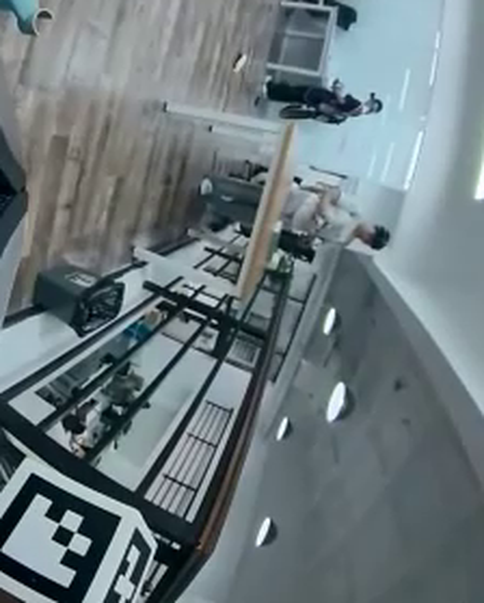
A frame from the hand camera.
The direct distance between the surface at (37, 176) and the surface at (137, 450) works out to 25.9 feet.
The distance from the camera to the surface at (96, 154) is 4.0 feet.
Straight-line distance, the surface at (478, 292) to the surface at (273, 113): 12.9 feet.
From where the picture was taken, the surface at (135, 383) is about 25.9 feet away.
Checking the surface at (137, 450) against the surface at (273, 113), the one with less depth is the surface at (273, 113).
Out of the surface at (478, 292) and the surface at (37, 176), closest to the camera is the surface at (37, 176).
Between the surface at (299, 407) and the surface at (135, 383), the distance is 12.9 feet.
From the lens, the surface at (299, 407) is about 27.0 feet away.
